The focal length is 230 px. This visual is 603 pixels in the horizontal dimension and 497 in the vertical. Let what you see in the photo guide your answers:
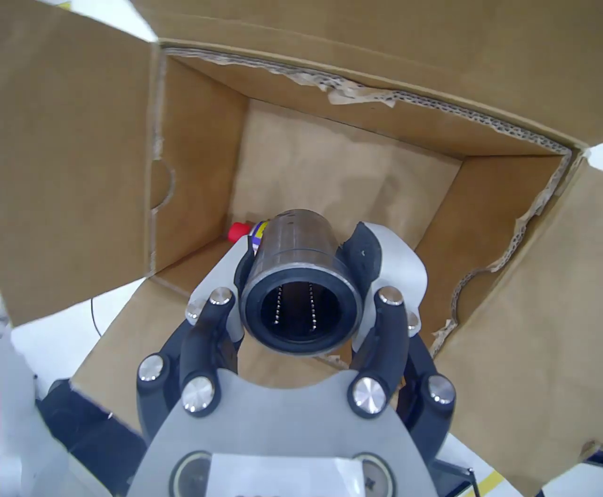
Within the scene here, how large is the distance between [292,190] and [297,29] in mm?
212

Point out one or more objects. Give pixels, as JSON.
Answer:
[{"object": "hollow bore", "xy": [297, 286]}]

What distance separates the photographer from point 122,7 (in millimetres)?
316

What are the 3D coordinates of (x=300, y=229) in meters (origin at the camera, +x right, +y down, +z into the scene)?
(0.005, -0.005, 0.120)

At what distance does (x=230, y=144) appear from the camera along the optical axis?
316 mm

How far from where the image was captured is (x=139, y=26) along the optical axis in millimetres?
317

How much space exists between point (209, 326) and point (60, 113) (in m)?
0.175

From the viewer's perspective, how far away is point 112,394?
0.177m

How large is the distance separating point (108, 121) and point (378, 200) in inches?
11.47

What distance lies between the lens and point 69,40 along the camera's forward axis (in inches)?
4.75

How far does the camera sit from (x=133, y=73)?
0.536ft

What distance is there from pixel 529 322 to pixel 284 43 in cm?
24.8

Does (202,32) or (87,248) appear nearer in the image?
(202,32)

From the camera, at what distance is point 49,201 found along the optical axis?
15.4 centimetres

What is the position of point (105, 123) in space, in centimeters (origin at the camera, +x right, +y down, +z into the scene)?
(-14.0, -8.8, 16.4)

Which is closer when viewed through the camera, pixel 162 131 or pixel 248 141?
pixel 162 131

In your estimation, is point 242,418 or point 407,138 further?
point 407,138

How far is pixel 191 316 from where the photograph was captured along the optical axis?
0.086 meters
